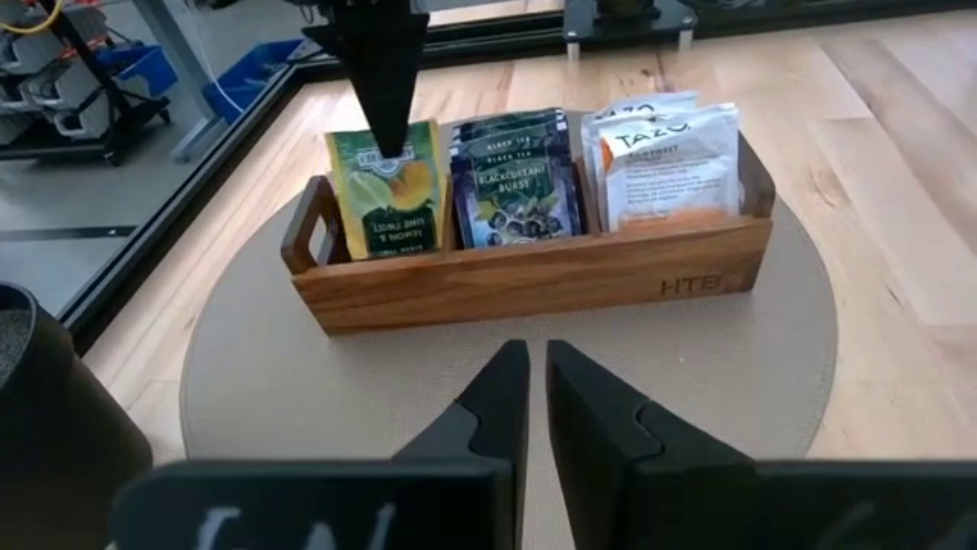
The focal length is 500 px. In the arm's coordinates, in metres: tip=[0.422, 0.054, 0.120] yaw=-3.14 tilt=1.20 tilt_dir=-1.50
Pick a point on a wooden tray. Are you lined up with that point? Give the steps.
Wooden tray: pixel (596, 269)
Going straight down, the gripper lands: below the image
Gap right in the image ~ 0.029 m
Gap up in the image ~ 0.122 m
Image right, in the arm's axes = (cos(yaw), sin(yaw)) = (cos(-3.14), sin(-3.14)) = (-1.000, -0.002)
Image up, in the arm's axes = (-sin(yaw), cos(yaw)) = (0.002, -1.000)
Move = gap right * image right + gap up * image up = 0.029 * (-1.000, -0.002) + 0.122 * (0.002, -1.000) = (-0.029, -0.122) m
Goal = tip + move = (0.422, 0.054) + (-0.029, -0.122) = (0.393, -0.068) m
Distance to move = sqrt((-0.029)**2 + (-0.122)**2) = 0.125 m
Lined up (within 0.02 m)? 0.125 >= 0.02, so no
